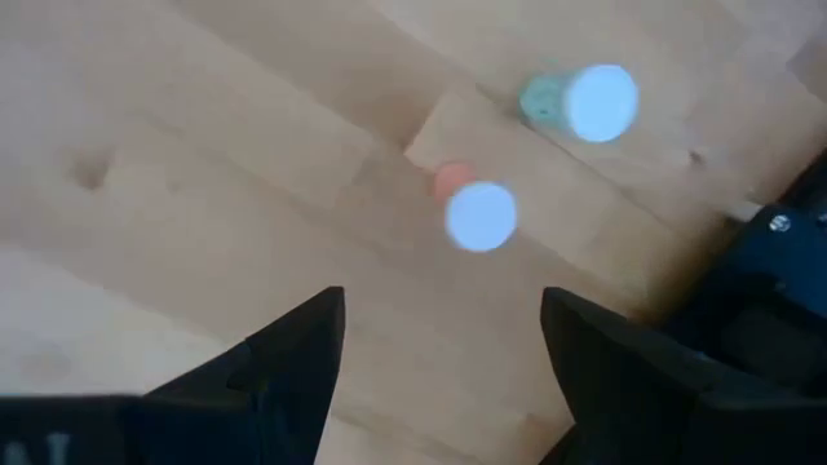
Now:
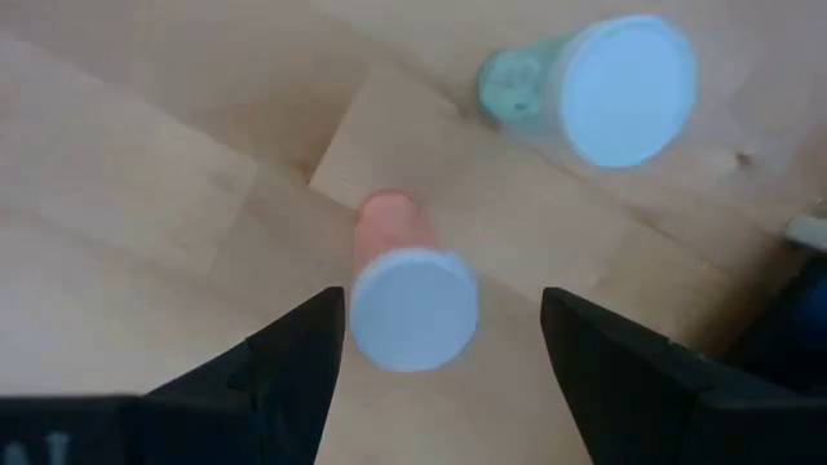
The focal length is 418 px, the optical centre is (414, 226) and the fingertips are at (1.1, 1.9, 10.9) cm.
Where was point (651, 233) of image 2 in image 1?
[631, 206]
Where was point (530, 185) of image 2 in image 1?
[548, 164]
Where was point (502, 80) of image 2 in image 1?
[533, 95]
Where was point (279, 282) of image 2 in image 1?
[378, 218]
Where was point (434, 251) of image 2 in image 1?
[494, 183]
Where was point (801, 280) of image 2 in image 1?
[735, 247]
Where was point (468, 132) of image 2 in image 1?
[508, 126]
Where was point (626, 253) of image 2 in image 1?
[611, 219]
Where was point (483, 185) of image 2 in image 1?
[517, 162]
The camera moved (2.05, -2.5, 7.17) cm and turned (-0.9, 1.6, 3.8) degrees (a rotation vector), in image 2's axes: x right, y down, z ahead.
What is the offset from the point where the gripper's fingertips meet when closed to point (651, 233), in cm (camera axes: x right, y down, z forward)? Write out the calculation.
Match in image 1: (631, 206)
Lens distortion: small
Without the rotation = (631, 206) rotated by (0.9, -1.6, -3.8) degrees = (615, 186)
Shift in y = 186 - 233 = -47 px
Pixels from centre = 186 - 226 = -40 px
Depth = (focal length · move down - pixels from centre · move ahead) / shift = (418 · (-2.5) - (-40) · 7.17) / (-47) = (-1045 - (-286.8)) / (-47) = -758.2 / (-47) = 16.1 cm
Right of the camera = (x - centre x) · depth / focal length = (651 - 414) · 16.1 / 418 = 9.1 cm
Down from the camera = (y - centre y) · depth / focal length = (233 - 226) · 16.1 / 418 = 0.3 cm
From the fingertips = (right, down, depth) - fingertips = (9.1, 0.3, 16.1) - (1.1, 1.9, 10.9) = (8.0, -1.6, 5.2) cm
If I closed now, would that point be between the fingertips? no
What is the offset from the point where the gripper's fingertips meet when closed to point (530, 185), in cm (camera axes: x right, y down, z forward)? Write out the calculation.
Match in image 1: (548, 164)
Lens distortion: small
Without the rotation = (548, 164) rotated by (0.9, -1.6, -3.8) degrees = (531, 150)
Shift in y = 150 - 185 = -35 px
Pixels from centre = 150 - 226 = -76 px
Depth = (focal length · move down - pixels from centre · move ahead) / shift = (418 · (-2.5) - (-76) · 7.17) / (-35) = (-1045 - (-544.92)) / (-35) = -500.08 / (-35) = 14.3 cm
Right of the camera = (x - centre x) · depth / focal length = (530 - 414) · 14.3 / 418 = 4.0 cm
Down from the camera = (y - centre y) · depth / focal length = (185 - 226) · 14.3 / 418 = -1.4 cm
From the fingertips = (right, down, depth) - fingertips = (4.0, -1.4, 14.3) - (1.1, 1.9, 10.9) = (2.9, -3.3, 3.4) cm
If I closed now, would that point be between the fingertips? no
